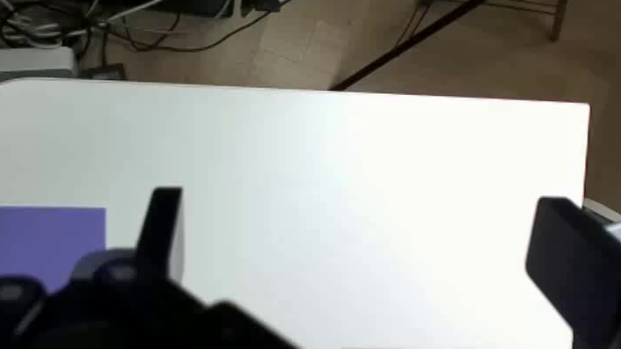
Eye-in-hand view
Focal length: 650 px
Okay, how far behind the point at (512, 144) does the point at (448, 61) sit? Round it. Spell it out. Eighty-five centimetres.
What depth does the camera see the point at (431, 163) at? Round it. Spell it out. Fifty-six centimetres.
For this photo, is the point at (550, 277) or the point at (488, 25) closer to the camera? The point at (550, 277).
The point at (3, 59) and the point at (216, 13): which one is nearer to the camera? The point at (3, 59).
